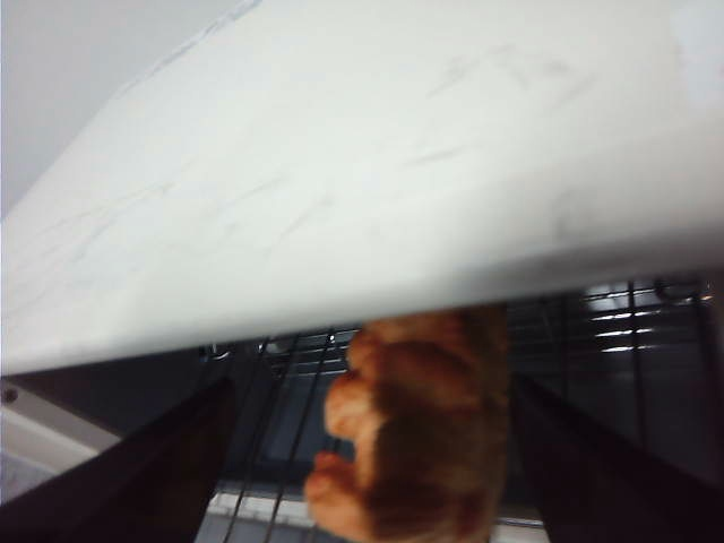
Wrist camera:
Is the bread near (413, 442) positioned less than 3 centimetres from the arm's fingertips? Yep.
